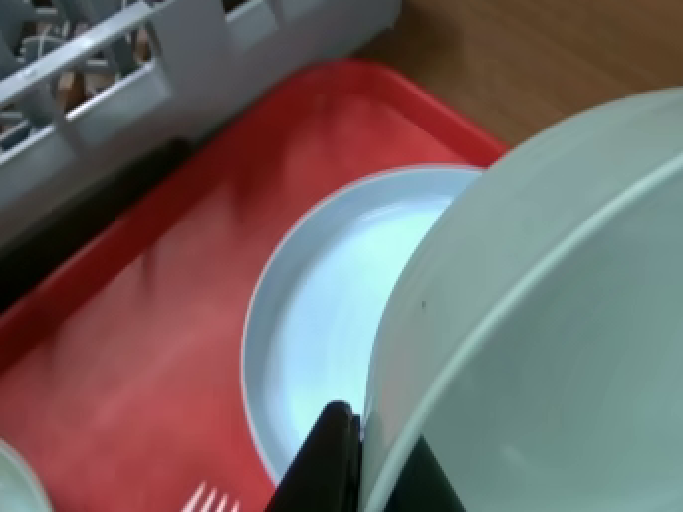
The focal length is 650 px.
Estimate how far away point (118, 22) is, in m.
0.256
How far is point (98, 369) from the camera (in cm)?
28.8
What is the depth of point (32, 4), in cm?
37.5
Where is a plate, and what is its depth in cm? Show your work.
Pixel: (337, 263)
Edges: (257, 449), (397, 171)
Apparent span = √((397 − 257)² + (449 − 171)²) = 311 px
Actual span ≈ 14.1 cm
Depth = focal length × actual span ÷ apparent span = 650 × 14.1 ÷ 311 = 29.5 cm
